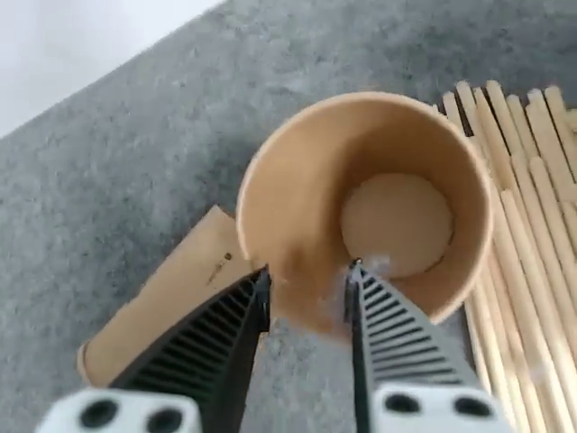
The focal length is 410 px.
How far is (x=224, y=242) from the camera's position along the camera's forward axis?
16.6cm

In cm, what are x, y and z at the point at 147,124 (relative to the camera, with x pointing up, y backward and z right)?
(5.6, -25.2, -8.7)

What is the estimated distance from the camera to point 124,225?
0.248m

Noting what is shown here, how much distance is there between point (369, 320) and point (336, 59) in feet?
0.522

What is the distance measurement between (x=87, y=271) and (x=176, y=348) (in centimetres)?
18.9

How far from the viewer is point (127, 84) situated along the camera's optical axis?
0.860ft

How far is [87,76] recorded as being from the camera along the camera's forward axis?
0.882 ft

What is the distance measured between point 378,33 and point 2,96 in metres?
0.236

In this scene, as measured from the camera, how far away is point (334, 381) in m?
0.197

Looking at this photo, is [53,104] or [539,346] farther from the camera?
[53,104]

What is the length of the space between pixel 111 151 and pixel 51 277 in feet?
0.294

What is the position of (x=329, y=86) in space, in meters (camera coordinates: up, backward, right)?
(0.068, -0.216, 0.022)

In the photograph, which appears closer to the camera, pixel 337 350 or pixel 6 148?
pixel 337 350

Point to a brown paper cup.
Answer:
(397, 207)

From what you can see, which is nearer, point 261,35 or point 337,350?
point 337,350

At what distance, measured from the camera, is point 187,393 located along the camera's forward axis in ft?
0.270

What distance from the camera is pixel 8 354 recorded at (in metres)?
0.267

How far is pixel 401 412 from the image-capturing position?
0.074m
